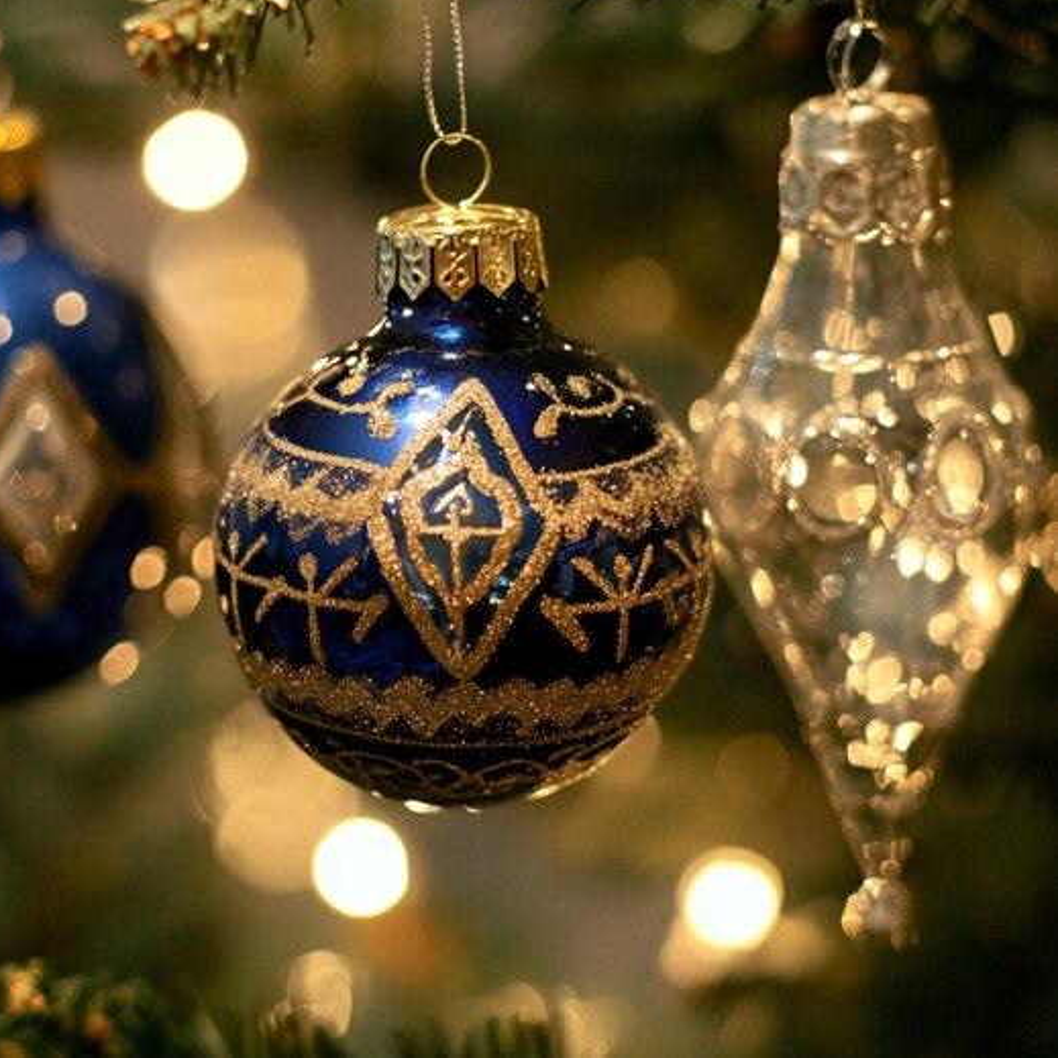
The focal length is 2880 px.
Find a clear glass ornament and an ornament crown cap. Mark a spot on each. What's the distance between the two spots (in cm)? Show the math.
Clear glass ornament: pixel (871, 471), depth ≈ 36.1 cm
Ornament crown cap: pixel (459, 249), depth ≈ 35.0 cm
Gap across the image ≈ 5.8 cm
Depth gap = 36.1 - 35.0 = 1.1 cm
Total distance = √(gap across the image² + depth gap²) = √(5.8² + 1.1²) = 5.9 cm
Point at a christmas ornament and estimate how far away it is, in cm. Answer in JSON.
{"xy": [461, 520], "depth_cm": 33.4}
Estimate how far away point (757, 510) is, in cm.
36.8
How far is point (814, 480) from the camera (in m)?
0.363
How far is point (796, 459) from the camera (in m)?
0.363
